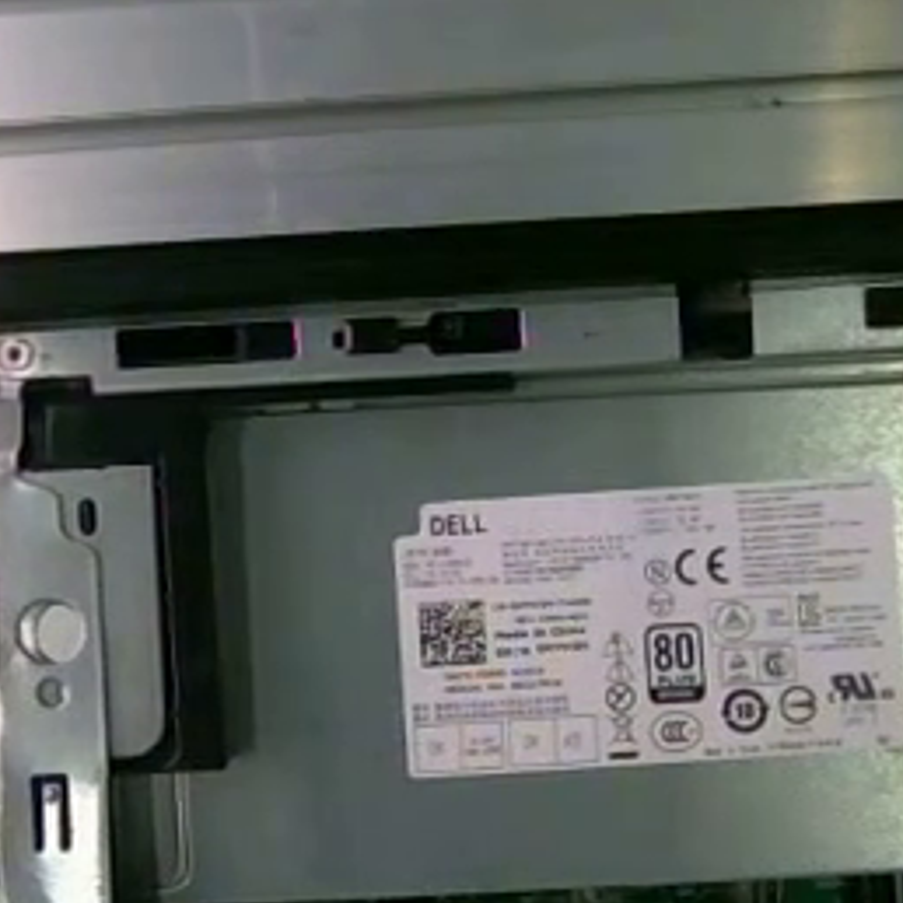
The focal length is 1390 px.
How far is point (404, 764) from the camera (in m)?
0.215
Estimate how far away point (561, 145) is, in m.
0.376
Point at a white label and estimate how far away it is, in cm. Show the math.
Pixel: (638, 624)
Edge pixels: (400, 644), (896, 611)
Apparent span = sqrt((896 - 400)^2 + (644 - 611)^2) = 497 px
Actual span: about 7.7 cm
Depth = focal length * actual span / apparent span = 1390 * 7.7 / 497 = 21.5 cm
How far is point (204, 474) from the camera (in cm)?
21.6
